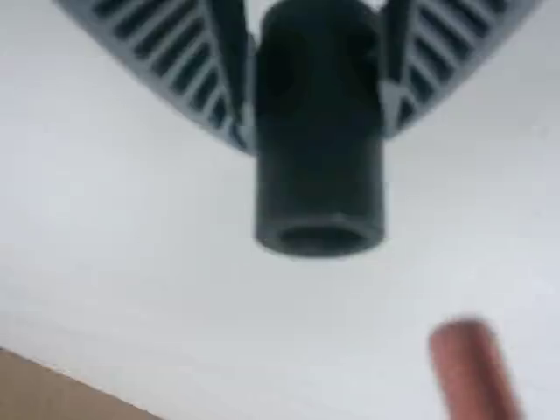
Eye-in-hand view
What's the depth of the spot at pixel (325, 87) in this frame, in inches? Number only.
4.1

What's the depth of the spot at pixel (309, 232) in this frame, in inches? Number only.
4.7

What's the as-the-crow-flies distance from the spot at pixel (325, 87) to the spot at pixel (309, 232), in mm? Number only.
43

